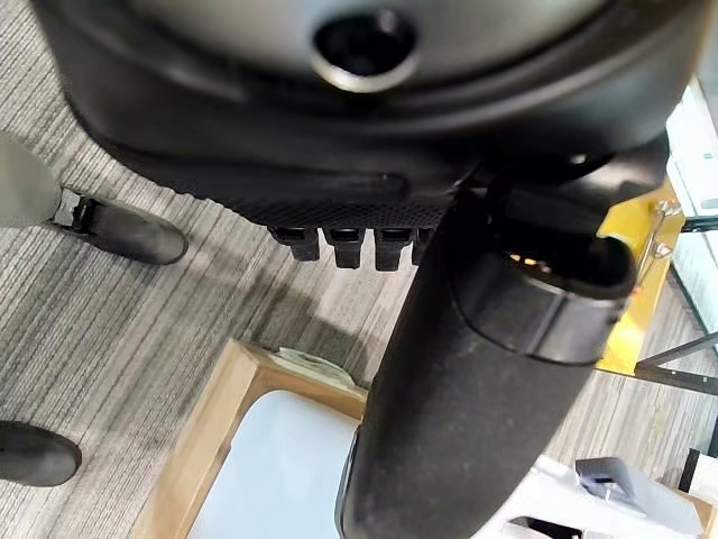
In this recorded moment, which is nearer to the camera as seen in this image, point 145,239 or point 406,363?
point 406,363

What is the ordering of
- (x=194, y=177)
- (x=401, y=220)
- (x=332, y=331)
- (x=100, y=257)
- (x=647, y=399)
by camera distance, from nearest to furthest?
(x=194, y=177), (x=401, y=220), (x=100, y=257), (x=332, y=331), (x=647, y=399)

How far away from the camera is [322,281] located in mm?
591

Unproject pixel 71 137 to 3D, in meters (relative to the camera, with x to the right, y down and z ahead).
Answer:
(-0.402, -0.191, 0.439)

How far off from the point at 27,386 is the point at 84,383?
2.48 inches

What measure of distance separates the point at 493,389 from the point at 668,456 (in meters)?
1.566

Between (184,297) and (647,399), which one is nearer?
(184,297)

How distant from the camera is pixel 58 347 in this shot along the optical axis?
451mm

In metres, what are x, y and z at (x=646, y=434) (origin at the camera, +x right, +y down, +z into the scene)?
(0.854, 0.477, 1.079)

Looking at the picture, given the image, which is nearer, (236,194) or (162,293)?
(236,194)

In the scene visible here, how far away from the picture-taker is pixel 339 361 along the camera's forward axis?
2.009 feet

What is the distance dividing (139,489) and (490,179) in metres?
0.657

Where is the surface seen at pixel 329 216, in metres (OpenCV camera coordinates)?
(-0.014, -0.019, 0.098)

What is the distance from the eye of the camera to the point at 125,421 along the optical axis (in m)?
0.489

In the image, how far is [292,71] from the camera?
46 millimetres

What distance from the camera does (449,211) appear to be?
71 millimetres

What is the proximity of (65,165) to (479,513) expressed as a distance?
0.598 metres

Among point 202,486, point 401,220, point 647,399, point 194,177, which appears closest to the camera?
point 194,177

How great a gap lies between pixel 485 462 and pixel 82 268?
22.48 inches

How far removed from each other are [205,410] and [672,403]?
1.412 m

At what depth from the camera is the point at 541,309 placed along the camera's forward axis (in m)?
0.062

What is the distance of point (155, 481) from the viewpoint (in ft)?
1.661

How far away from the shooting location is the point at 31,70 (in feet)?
1.367
